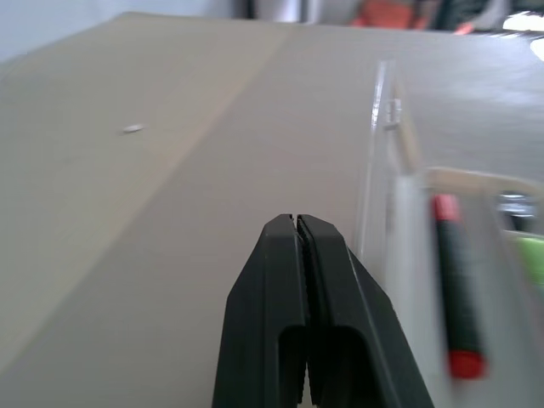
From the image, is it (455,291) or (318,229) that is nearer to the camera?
(318,229)

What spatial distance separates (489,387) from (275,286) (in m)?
0.14

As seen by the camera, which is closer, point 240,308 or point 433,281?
point 240,308

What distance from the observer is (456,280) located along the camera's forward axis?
0.17 meters

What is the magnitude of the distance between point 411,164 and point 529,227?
0.09 meters

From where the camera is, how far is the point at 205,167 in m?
0.29

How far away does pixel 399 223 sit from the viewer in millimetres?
224

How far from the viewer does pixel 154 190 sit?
0.27 m

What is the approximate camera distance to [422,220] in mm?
224

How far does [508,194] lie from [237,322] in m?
0.27

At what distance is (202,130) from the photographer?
0.34 metres

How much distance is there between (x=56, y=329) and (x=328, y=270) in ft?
0.59

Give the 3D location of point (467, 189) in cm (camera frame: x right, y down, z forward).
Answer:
(15.0, -1.2, 25.5)

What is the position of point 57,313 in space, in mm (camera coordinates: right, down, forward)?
(-121, 61, 188)

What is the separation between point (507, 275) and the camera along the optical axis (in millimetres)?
191

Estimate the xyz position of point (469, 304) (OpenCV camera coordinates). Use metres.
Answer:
(0.098, 0.049, 0.165)

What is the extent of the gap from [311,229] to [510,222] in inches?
8.28

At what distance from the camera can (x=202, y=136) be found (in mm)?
331

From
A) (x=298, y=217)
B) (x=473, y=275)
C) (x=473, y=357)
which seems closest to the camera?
(x=298, y=217)

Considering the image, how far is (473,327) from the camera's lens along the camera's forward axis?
0.506ft

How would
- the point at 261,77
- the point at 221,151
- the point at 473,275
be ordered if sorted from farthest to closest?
the point at 261,77 → the point at 221,151 → the point at 473,275

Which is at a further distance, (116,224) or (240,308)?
(116,224)
